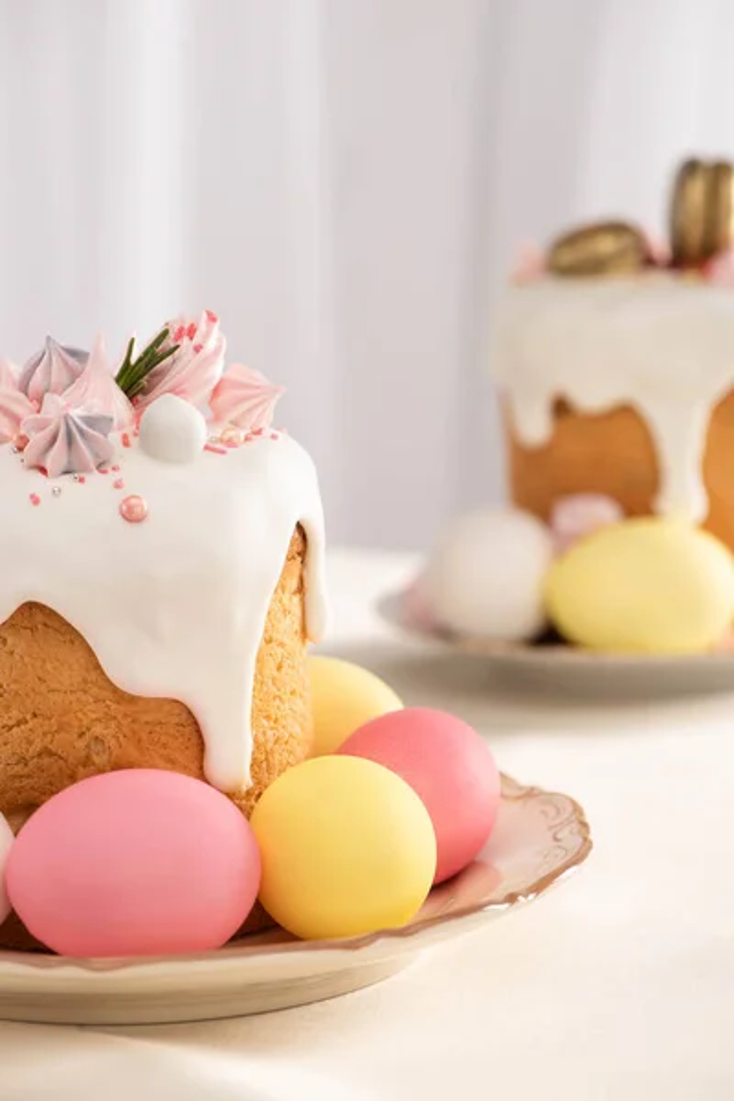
6 cm wide hole, the yellow egg located at [344, 848] pass or not
A: Yes B: No
=> A
Estimate the camera's range to the green herb sprig located at [142, 364].
A: 69.5 cm B: 43.0 cm
=> A
